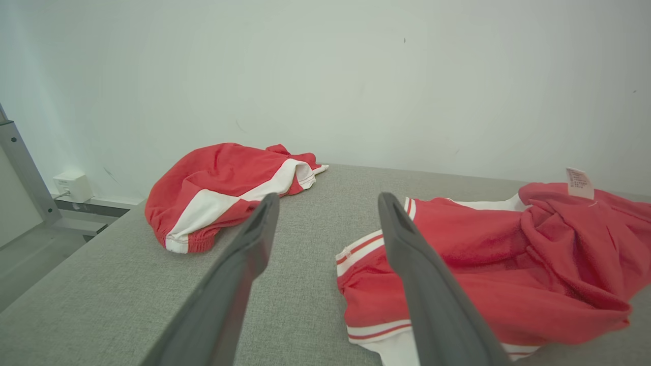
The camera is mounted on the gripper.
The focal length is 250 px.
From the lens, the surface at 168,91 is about 64.2 cm away.
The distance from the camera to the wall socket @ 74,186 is 75.5 cm.
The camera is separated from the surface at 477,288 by 18.0 cm.
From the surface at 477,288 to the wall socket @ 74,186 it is 109.0 cm.
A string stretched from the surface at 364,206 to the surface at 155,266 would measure 25.9 cm.
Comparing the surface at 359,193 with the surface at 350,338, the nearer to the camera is the surface at 350,338.
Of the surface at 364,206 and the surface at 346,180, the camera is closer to the surface at 364,206.
